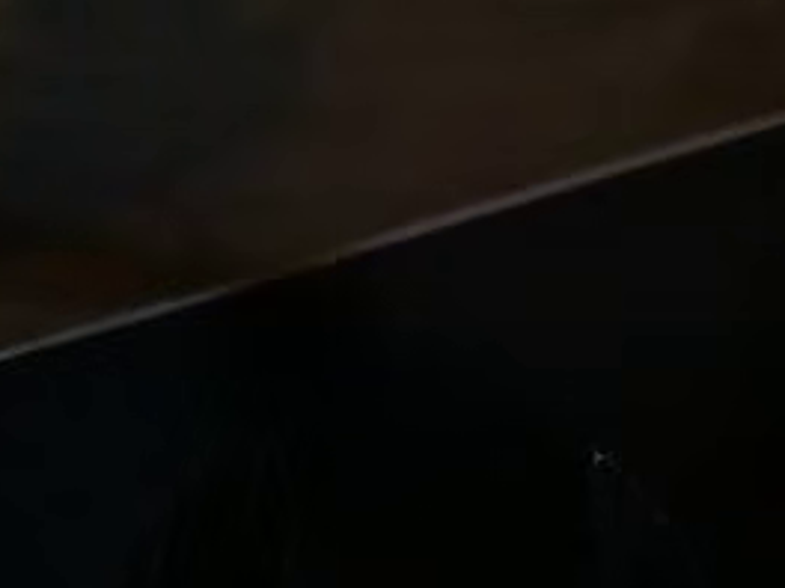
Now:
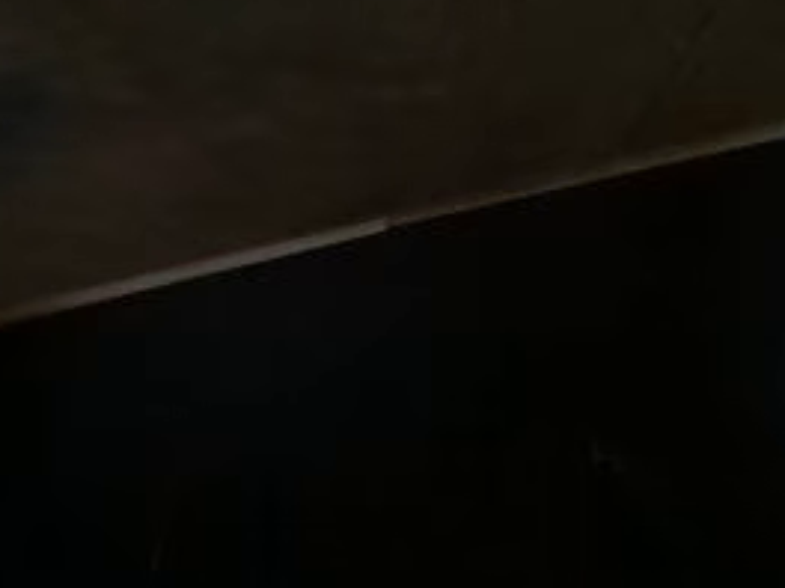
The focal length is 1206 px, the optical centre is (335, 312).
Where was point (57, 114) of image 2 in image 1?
[559, 15]
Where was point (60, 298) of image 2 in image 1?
[507, 199]
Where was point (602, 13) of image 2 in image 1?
out of view
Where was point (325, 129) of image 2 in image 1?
out of view
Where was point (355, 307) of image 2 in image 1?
out of view
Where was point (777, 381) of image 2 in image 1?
out of view
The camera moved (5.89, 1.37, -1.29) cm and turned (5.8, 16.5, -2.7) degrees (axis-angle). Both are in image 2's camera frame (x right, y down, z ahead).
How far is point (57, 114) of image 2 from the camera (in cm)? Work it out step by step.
Match in image 1: (559, 15)
Lens distortion: small
Corrected for the turn = (559, 15) rotated by (-5.8, -16.5, 2.7) degrees = (218, 148)
Parallax in x = 218 - 57 = 161 px
Pixels from centre = 218 - 335 = -117 px
Depth = (focal length * move right - pixels from centre * move ahead) / parallax = (1206 * 5.89 - (-117) * (-1.29)) / 161 = (7103.34 - 150.93) / 161 = 6952.41 / 161 = 43.2 cm
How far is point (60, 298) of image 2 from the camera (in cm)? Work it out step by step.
Match in image 1: (507, 199)
Lens distortion: small
Corrected for the turn = (507, 199) rotated by (-5.8, -16.5, 2.7) degrees = (159, 322)
Parallax in x = 159 - 60 = 99 px
Pixels from centre = 159 - 335 = -176 px
Depth = (focal length * move right - pixels from centre * move ahead) / parallax = (1206 * 5.89 - (-176) * (-1.29)) / 99 = (7103.34 - 227.04) / 99 = 6876.3 / 99 = 69.5 cm
